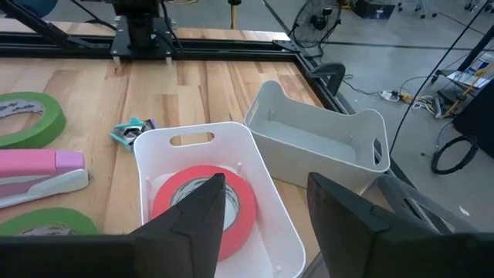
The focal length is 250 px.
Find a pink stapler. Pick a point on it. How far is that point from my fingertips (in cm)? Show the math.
Where the fingertips would meet: at (269, 183), depth ≈ 10.9 cm
Pink stapler: at (42, 173), depth ≈ 27.6 cm
Ahead = object depth - fingertip depth = 27.6 - 10.9 = 16.7 cm
Right of the fingertips ≈ -23.6 cm
Down from the fingertips ≈ 1.8 cm
Distance = sqrt(ahead^2 + right^2 + down^2) = sqrt(16.7^2 + (-23.6)^2 + 1.8^2) = 29.0 cm
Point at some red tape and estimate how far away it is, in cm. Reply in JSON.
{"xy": [172, 191], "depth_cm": 29.9}
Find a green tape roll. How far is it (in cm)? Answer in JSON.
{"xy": [36, 136], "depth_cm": 34.0}
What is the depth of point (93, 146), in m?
0.368
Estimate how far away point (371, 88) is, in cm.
232.7
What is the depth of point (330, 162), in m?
0.309
